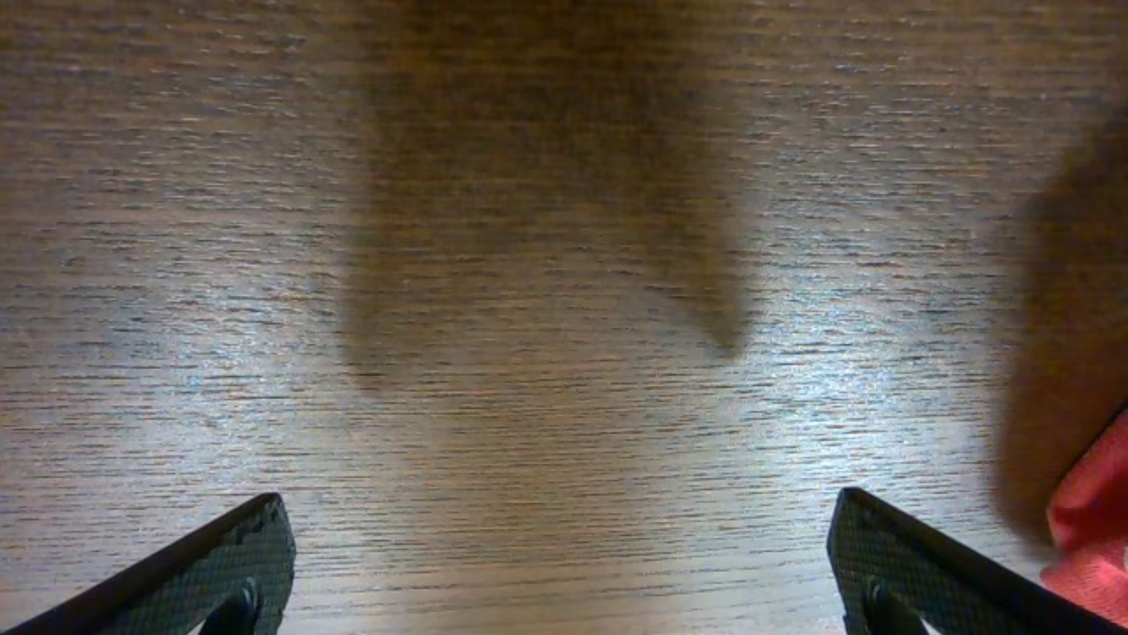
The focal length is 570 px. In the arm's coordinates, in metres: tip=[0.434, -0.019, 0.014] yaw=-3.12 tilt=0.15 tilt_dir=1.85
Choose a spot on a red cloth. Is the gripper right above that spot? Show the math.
Red cloth: at (1086, 579)
Going straight down, the gripper lands at: (558, 428)
Gap right in the image ≈ 0.116 m
Gap up in the image ≈ -0.037 m
Image right, in the arm's axes = (cos(yaw), sin(yaw)) = (cos(-3.12), sin(-3.12)) = (-1.000, -0.022)
Image up, in the arm's axes = (-sin(yaw), cos(yaw)) = (0.022, -1.000)
Move = gap right × image right + gap up × image up = 0.116 × (-1.000, -0.022) + (-0.037) × (0.022, -1.000) = (-0.117, 0.034) m
New position = tip + move = (0.434, -0.019) + (-0.117, 0.034) = (0.317, 0.015) m
Length of the move = √((-0.117)² + 0.034²) = 0.122 m
Lined up (within 0.02 m)? 0.122 ≥ 0.02, so no
